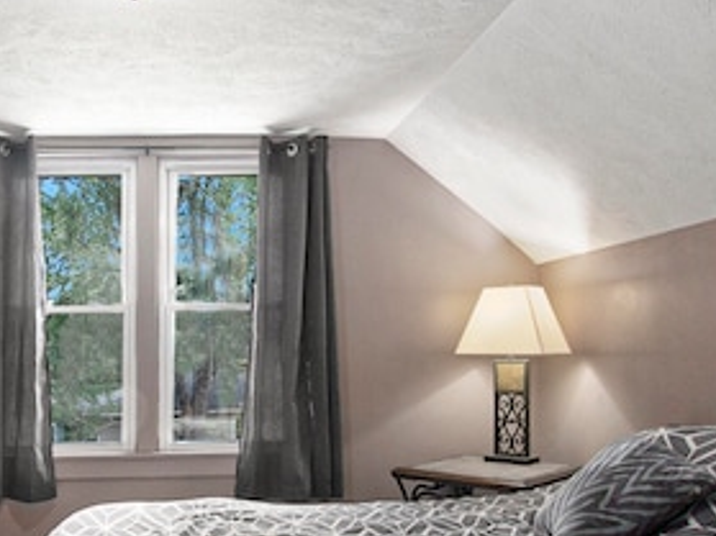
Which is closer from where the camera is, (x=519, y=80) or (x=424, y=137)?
(x=519, y=80)

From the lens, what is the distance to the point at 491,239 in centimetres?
392

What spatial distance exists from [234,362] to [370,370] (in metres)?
0.67

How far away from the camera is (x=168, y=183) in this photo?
3.76 meters

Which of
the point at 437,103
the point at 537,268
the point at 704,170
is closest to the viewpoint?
the point at 704,170

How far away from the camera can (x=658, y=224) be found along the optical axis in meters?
3.06

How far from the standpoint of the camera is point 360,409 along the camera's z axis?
368 cm

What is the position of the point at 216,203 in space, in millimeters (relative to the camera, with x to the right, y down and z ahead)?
(-723, -312, 3813)

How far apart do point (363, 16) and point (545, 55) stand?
1.97ft

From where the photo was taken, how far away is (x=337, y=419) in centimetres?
356

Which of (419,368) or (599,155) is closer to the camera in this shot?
(599,155)

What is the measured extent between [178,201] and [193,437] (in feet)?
3.90

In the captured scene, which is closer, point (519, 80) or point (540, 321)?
point (519, 80)

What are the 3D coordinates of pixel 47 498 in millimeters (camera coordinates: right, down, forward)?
(-1439, 1066, 3227)

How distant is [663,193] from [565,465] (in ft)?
4.00

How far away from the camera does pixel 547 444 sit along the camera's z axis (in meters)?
3.68

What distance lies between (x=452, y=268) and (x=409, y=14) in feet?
5.03

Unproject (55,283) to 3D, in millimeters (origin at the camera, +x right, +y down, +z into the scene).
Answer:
(-1507, 73, 3595)

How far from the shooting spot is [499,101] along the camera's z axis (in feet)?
10.0

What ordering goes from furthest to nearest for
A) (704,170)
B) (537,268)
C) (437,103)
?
1. (537,268)
2. (437,103)
3. (704,170)

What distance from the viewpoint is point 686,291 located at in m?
2.92

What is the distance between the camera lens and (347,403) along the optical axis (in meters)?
3.67

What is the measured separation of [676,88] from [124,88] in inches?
76.6
